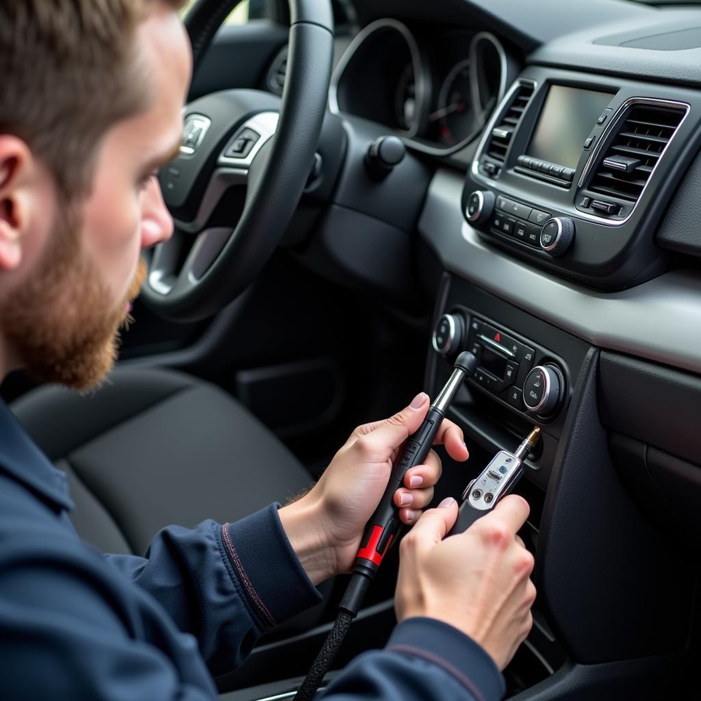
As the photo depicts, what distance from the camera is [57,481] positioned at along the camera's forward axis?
24.5 inches

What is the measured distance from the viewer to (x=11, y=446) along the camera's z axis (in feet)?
1.94

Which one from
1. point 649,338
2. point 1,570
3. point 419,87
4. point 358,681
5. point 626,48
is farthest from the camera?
point 419,87

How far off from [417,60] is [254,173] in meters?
0.47

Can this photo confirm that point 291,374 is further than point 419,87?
Yes

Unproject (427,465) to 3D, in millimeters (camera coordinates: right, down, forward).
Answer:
(77, 115, 877)

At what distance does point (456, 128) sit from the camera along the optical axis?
57.1 inches

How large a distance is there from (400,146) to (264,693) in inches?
30.5

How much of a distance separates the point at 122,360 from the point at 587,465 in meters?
1.10

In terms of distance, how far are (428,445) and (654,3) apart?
99cm

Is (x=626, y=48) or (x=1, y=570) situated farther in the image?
(x=626, y=48)

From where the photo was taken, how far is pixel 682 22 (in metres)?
1.14

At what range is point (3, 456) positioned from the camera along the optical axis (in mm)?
573

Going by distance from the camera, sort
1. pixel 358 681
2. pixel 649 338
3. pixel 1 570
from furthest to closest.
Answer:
pixel 649 338
pixel 358 681
pixel 1 570

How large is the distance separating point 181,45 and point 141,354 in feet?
3.98

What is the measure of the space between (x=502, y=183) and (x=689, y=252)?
0.32m

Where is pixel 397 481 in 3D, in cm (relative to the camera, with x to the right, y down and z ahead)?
(5, 13, 86)

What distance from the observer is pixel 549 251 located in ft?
3.16

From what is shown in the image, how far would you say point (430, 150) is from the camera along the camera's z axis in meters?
1.37

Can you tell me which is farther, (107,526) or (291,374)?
(291,374)

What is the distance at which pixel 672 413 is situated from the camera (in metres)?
0.87

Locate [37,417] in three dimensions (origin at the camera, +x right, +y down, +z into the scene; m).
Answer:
(-0.51, 0.11, 1.41)

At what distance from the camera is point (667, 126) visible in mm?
909
